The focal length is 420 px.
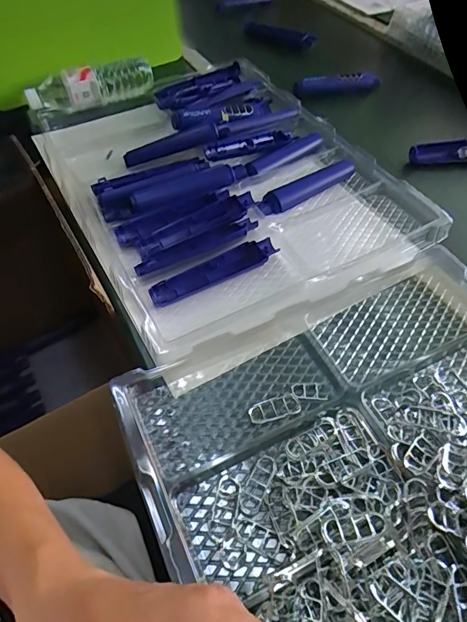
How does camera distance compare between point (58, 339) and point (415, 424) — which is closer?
point (415, 424)

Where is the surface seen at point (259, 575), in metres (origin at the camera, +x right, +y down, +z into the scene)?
(0.021, 0.213, 0.340)

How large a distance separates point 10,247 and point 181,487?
0.507m

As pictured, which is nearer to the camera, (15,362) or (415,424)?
(415,424)

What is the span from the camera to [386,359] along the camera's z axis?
0.465 m

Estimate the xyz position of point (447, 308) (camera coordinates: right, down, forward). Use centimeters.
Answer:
(25.3, -0.3, 50.0)

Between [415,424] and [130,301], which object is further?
[130,301]

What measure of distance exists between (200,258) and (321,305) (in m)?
0.158

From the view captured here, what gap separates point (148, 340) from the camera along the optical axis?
1.474ft

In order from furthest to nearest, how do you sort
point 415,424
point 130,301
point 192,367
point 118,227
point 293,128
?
point 293,128
point 118,227
point 130,301
point 192,367
point 415,424

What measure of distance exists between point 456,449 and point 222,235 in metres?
0.351

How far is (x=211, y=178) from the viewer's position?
0.607 metres

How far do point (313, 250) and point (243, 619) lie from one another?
0.423 metres

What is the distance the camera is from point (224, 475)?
381 mm

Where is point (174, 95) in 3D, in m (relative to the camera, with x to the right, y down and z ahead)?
(-0.104, -0.380, 0.746)

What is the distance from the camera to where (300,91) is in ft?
2.655

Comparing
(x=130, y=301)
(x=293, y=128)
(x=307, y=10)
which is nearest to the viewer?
(x=130, y=301)

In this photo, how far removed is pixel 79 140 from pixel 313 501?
0.596m

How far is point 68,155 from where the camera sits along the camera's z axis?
651mm

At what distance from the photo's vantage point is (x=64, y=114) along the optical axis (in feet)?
2.343

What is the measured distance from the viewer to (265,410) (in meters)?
0.421

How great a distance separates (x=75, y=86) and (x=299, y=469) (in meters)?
0.724

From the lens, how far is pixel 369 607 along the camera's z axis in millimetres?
315
